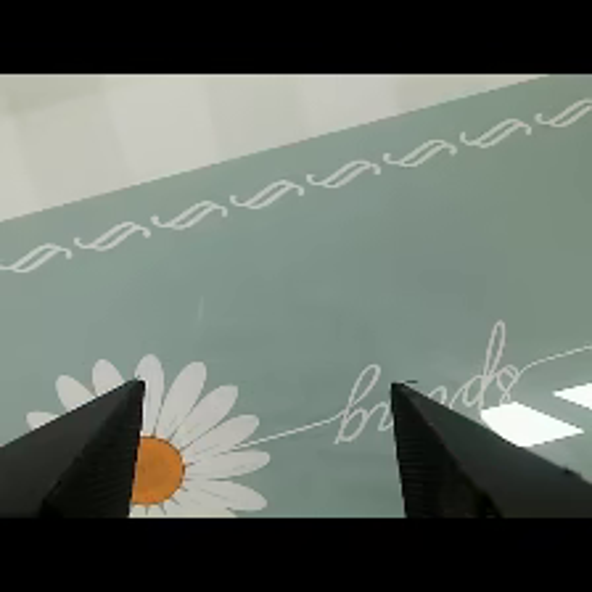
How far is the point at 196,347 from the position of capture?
0.965ft

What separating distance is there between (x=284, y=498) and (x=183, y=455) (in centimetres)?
5.6

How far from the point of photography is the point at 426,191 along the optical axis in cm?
28.6

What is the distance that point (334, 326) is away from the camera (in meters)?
0.30

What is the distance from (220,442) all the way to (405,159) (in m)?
0.16

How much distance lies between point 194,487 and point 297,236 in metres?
0.13

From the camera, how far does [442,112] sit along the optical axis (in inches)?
10.90

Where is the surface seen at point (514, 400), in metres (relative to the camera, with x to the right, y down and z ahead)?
(0.121, 0.048, 0.323)

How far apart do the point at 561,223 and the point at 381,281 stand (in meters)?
0.09

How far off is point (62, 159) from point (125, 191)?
0.03 meters

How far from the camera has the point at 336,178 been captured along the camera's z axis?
0.28 meters

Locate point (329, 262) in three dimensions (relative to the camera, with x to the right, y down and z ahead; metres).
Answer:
(0.024, -0.020, 0.291)

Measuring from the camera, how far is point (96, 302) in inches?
11.14

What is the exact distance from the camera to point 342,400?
311 millimetres

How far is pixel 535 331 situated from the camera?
31.3 centimetres

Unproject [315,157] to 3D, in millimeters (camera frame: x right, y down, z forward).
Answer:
(17, -65, 276)

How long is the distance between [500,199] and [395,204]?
0.05 metres

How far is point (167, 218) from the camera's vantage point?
0.28m
